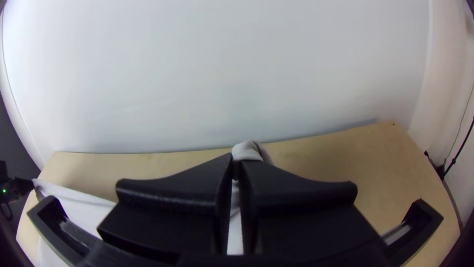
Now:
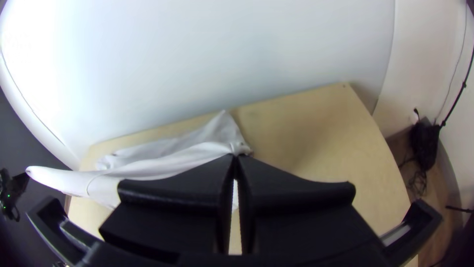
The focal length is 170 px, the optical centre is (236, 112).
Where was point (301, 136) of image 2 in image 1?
[366, 186]
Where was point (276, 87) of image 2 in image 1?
[319, 117]
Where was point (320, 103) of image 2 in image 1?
[375, 141]
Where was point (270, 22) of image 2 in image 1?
[333, 22]
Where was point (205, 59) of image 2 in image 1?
[234, 54]
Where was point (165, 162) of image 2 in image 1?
hidden
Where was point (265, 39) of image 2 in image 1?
[324, 44]
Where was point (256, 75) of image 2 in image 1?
[301, 96]
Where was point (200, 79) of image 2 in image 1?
[218, 87]
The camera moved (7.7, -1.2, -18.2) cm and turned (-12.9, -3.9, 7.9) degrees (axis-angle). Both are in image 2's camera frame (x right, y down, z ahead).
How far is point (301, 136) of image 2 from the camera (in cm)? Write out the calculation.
In image 1: (366, 186)
Lens distortion: too large to triangulate
Estimated depth: about 37.8 cm
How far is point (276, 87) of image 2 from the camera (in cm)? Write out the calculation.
In image 1: (319, 117)
Lens distortion: too large to triangulate
Estimated depth: about 49.6 cm
